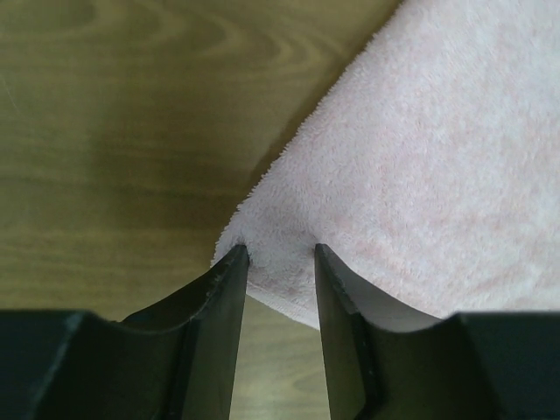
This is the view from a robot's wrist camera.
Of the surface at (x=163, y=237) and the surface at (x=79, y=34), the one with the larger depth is the surface at (x=163, y=237).
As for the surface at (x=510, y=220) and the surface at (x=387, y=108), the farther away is the surface at (x=510, y=220).
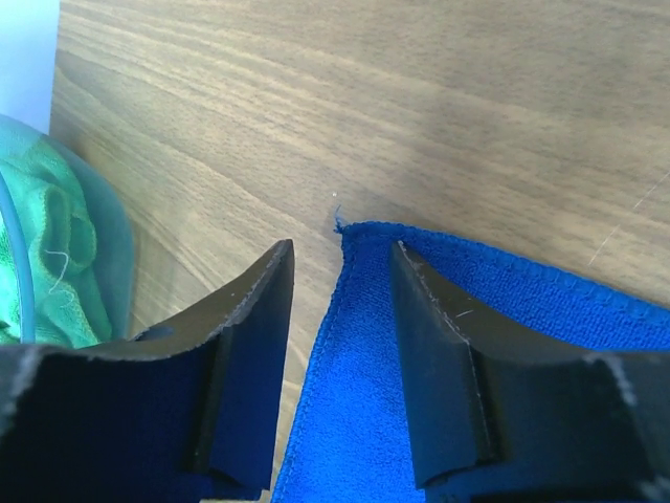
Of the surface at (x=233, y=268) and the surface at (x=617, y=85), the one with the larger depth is the surface at (x=233, y=268).
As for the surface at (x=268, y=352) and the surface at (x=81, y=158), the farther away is the surface at (x=81, y=158).
